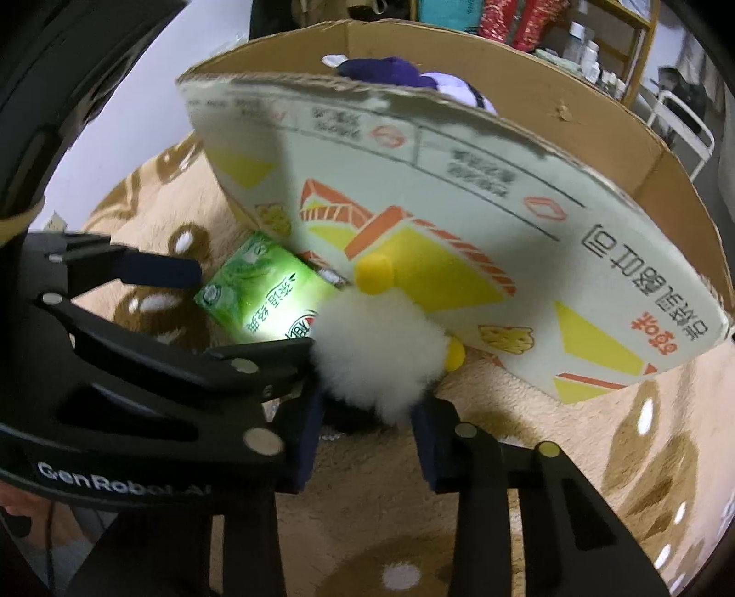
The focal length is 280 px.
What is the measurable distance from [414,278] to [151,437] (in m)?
0.103

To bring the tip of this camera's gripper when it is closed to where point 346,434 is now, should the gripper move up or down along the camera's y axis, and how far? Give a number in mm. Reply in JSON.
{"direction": "down", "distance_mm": 28}

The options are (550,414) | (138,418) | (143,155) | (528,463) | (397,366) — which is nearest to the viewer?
(138,418)

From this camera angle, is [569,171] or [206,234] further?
[206,234]

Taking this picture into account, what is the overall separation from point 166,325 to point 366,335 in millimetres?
145

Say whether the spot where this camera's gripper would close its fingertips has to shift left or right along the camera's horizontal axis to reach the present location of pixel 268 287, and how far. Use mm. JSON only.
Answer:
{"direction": "left", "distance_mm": 48}

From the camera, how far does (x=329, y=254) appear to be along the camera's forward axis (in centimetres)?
13.7

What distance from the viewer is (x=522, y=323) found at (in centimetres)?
9.3

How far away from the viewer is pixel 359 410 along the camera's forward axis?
9.8 cm

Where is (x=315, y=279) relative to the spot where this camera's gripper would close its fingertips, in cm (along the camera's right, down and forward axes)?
(-2.5, -4.9, 0.4)

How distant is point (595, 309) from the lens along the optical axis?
0.214 ft

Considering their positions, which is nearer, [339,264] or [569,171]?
[569,171]

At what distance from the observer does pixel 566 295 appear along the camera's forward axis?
0.069m

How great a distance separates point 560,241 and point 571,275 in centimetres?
1.2

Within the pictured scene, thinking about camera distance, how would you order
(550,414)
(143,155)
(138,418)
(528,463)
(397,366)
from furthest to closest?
1. (143,155)
2. (550,414)
3. (397,366)
4. (528,463)
5. (138,418)

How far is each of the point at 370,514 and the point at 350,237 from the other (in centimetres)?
13.2

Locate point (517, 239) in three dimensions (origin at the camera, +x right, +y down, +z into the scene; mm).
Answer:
(40, -17, 66)

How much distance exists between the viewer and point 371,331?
97 mm

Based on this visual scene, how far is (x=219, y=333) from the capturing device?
0.505 ft

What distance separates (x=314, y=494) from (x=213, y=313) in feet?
0.342

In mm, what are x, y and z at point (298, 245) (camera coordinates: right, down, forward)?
(-37, -32, 150)

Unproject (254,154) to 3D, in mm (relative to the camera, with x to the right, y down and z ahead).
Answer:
(-46, -62, 98)

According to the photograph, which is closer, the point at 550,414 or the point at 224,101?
the point at 224,101

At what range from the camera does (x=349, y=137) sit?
69 mm

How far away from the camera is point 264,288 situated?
0.130m

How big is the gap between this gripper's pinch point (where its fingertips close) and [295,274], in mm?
62

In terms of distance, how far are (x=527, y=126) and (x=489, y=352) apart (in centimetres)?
15.1
